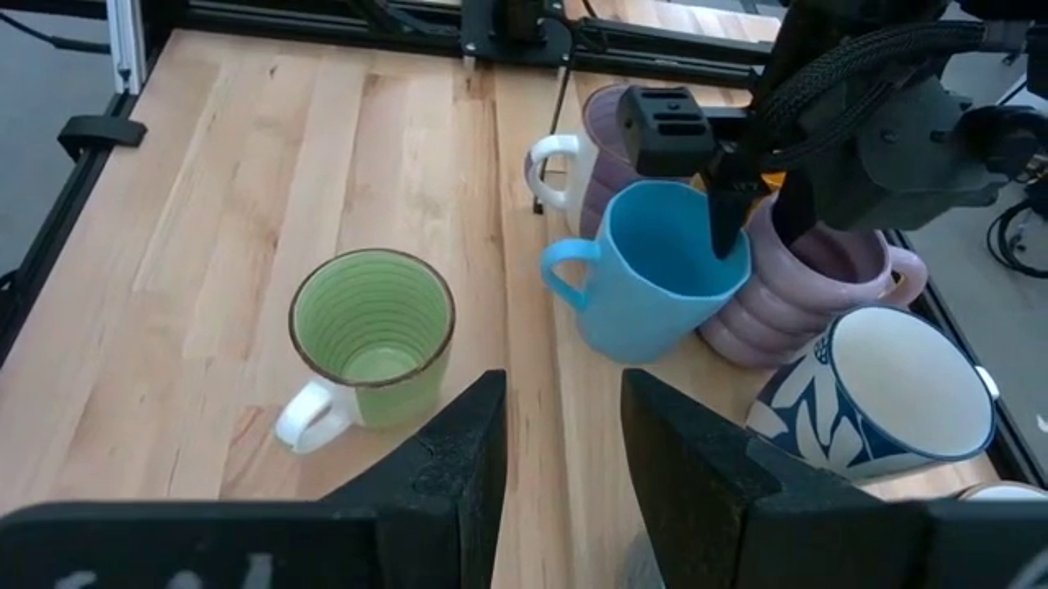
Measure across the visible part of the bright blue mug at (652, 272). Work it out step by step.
Real size ≈ 8.7 cm
Edges: (606, 211), (695, 327)
Apparent size = √((695 − 606)² + (327 − 211)²) = 146 px
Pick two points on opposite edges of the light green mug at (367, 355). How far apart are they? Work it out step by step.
Real size ≈ 10.6 cm
Edges: (359, 425), (380, 249)
Apparent size = √((380 − 359)² + (425 − 249)²) = 177 px
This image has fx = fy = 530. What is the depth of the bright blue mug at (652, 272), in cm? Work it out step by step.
Distance = focal length × real size ÷ apparent size = 530 × 8.7 ÷ 146 = 31.6 cm
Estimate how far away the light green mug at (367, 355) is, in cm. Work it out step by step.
Distance = focal length × real size ÷ apparent size = 530 × 10.6 ÷ 177 = 31.7 cm
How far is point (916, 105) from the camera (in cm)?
21.8
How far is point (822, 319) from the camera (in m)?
0.311
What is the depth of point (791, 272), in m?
0.300
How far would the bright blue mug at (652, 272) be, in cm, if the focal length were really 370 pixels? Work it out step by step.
Distance = focal length × real size ÷ apparent size = 370 × 8.7 ÷ 146 = 22.0 cm
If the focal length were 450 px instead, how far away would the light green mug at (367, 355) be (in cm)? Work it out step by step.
Distance = focal length × real size ÷ apparent size = 450 × 10.6 ÷ 177 = 26.9 cm
